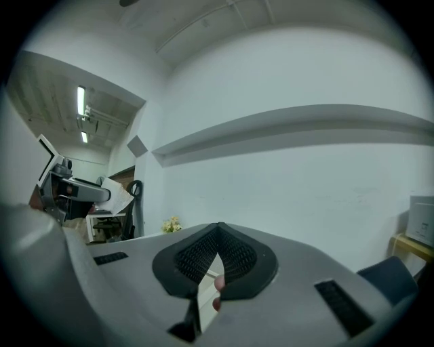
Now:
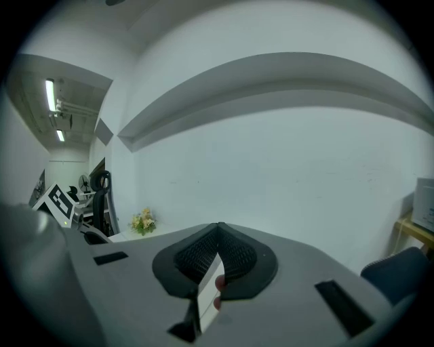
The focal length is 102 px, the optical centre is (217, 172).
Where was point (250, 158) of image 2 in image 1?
[263, 184]
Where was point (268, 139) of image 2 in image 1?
[276, 171]
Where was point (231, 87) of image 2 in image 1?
[251, 128]
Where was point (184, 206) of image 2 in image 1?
[209, 216]
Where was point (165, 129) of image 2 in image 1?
[196, 154]
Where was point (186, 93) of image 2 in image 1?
[217, 131]
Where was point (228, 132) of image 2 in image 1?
[247, 163]
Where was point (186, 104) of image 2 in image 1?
[215, 137]
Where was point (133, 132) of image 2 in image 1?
[165, 151]
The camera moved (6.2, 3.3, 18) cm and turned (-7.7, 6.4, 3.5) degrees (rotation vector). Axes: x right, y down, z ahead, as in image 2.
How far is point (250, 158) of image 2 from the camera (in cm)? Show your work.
Same point in image 1: (263, 184)
Lens distortion: small
Corrected for the turn = (263, 184) rotated by (7.7, -6.4, -3.5) degrees = (250, 168)
Shift in y = 168 - 158 = 10 px
Pixels from centre = 168 - 172 = -4 px
Depth = (focal length * move down - pixels from centre * move ahead) / shift = (102 * 3.3 - (-4) * 18) / 10 = (336.6 - (-72)) / 10 = 408.6 / 10 = 40.9 cm
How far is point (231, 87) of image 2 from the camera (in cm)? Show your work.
Same point in image 1: (251, 128)
Lens distortion: too large to triangulate
Depth by eye ≈ 39.9 cm
